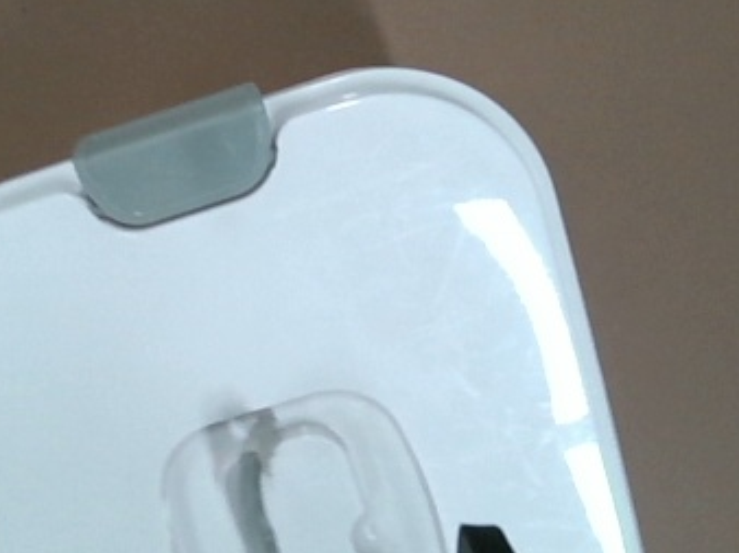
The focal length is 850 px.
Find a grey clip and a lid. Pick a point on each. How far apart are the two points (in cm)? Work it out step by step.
Grey clip: pixel (189, 158), depth ≈ 27.3 cm
Lid: pixel (241, 350), depth ≈ 29.5 cm
Offset across the image ≈ 6.6 cm
Depth offset = 29.5 - 27.3 = 2.2 cm
Distance = √(offset across the image² + depth offset²) = √(6.6² + 2.2²) = 7.0 cm
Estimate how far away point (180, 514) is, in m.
0.31
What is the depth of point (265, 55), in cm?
42.1
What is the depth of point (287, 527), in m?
0.31
